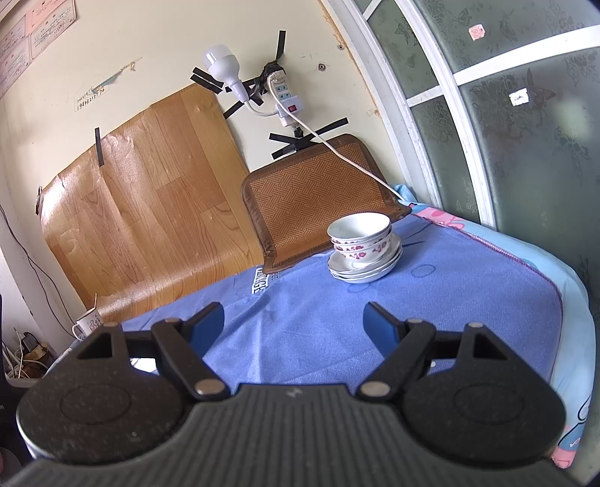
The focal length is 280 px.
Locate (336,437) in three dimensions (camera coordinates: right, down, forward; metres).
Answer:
(0.008, 0.034, 0.039)

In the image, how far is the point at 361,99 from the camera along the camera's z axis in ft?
2.340

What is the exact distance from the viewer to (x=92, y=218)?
724 mm

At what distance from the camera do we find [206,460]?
3.3cm

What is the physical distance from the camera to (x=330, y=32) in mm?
657

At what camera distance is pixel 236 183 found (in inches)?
29.21

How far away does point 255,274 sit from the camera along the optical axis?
64.8 centimetres

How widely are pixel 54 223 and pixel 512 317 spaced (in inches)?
45.64

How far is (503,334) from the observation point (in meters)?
0.196

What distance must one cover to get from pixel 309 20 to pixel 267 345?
851mm

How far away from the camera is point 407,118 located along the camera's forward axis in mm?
667

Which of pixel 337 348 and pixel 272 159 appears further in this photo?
pixel 272 159

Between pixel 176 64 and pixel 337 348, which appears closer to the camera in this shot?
pixel 337 348

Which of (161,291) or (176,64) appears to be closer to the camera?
(176,64)

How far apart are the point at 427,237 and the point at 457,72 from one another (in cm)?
30.3

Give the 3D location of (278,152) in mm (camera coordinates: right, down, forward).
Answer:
(-37, -238, 733)

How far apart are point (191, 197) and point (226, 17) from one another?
0.566 metres

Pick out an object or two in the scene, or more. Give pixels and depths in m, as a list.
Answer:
- woven brown mat [318, 202]: 0.728 m
- blue-clothed table [468, 299]: 0.260 m
- white mug [88, 324]: 0.659 m
